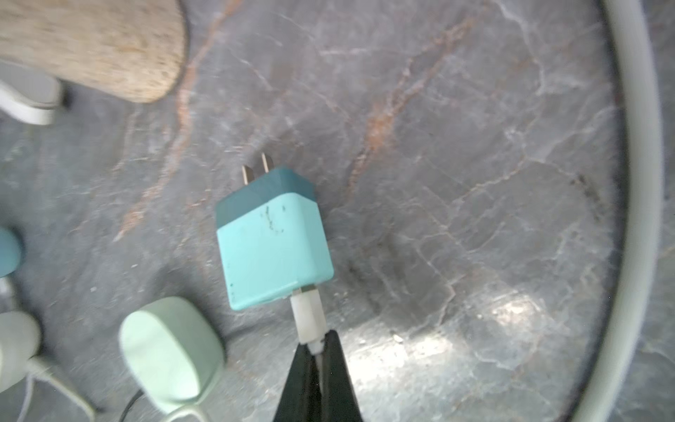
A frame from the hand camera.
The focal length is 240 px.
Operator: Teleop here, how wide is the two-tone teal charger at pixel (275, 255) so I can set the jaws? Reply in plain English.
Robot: The width across the two-tone teal charger at pixel (275, 255) works out to 4.5 centimetres.
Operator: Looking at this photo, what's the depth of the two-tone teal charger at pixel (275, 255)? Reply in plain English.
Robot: The estimated depth of the two-tone teal charger at pixel (275, 255) from the camera is 8.7 centimetres.
